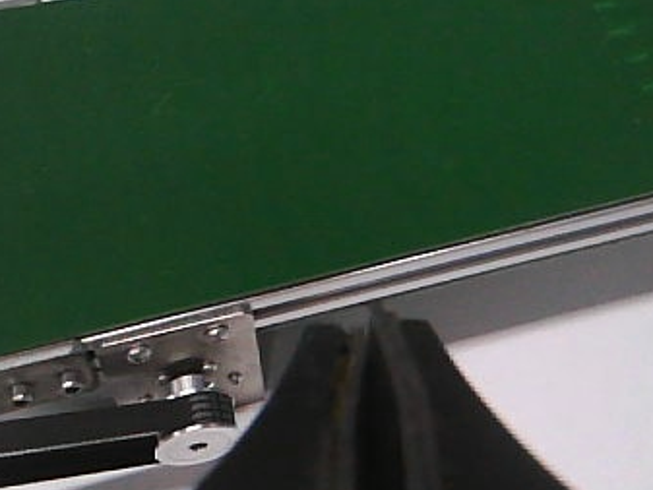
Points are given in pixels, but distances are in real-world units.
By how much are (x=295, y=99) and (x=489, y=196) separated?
3.17 inches

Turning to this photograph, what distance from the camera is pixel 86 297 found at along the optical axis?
30.6 cm

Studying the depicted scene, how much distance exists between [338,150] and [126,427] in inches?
4.52

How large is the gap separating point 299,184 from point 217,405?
78mm

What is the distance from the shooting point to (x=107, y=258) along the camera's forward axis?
31.4cm

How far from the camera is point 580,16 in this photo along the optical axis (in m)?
0.36

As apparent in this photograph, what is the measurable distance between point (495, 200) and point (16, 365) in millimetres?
160

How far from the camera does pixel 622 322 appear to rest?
1.216 ft

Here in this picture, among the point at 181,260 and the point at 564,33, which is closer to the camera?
the point at 181,260

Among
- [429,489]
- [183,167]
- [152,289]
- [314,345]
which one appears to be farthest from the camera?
[183,167]

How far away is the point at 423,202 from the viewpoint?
0.32m

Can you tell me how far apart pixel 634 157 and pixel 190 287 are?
0.16 m

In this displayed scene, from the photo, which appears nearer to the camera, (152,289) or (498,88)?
(152,289)

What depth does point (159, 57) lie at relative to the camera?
14.14 inches

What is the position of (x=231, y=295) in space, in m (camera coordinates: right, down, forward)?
(-0.030, 0.016, 0.305)

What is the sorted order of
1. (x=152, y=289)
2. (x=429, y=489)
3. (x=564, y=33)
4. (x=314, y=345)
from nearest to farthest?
(x=429, y=489)
(x=314, y=345)
(x=152, y=289)
(x=564, y=33)

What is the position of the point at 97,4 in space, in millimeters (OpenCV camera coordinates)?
(-90, -95, 374)

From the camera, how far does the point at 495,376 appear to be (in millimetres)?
361

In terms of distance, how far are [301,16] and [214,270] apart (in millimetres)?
117

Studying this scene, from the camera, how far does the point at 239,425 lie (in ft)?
1.14

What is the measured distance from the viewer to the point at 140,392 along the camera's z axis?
32.2cm

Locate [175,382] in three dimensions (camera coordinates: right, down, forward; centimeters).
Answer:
(-4.9, 4.5, 31.8)

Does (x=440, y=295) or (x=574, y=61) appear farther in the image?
(x=440, y=295)
